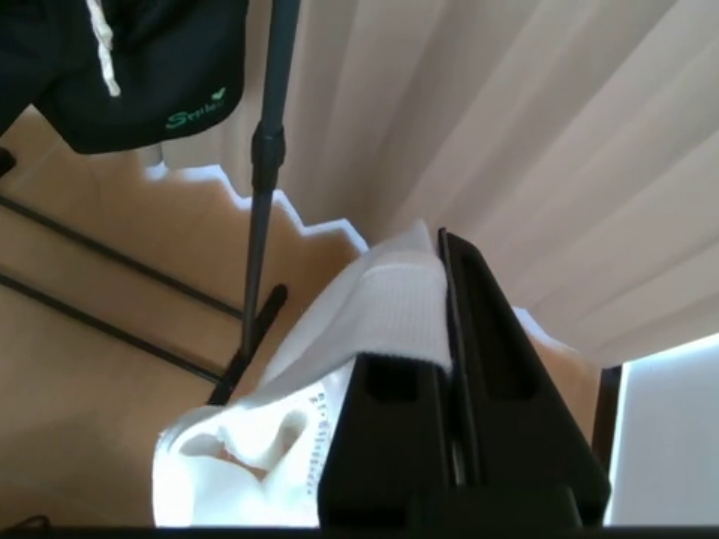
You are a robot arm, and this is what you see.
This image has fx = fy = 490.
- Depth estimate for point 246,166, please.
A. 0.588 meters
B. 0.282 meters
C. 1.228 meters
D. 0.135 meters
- C. 1.228 meters
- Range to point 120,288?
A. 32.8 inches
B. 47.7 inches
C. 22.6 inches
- B. 47.7 inches
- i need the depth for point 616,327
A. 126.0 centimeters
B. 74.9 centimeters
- A. 126.0 centimeters
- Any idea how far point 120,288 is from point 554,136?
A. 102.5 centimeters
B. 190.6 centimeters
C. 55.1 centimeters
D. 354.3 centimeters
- A. 102.5 centimeters
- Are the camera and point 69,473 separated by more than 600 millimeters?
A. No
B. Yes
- B. Yes
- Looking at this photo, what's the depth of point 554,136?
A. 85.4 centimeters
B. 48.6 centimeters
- A. 85.4 centimeters
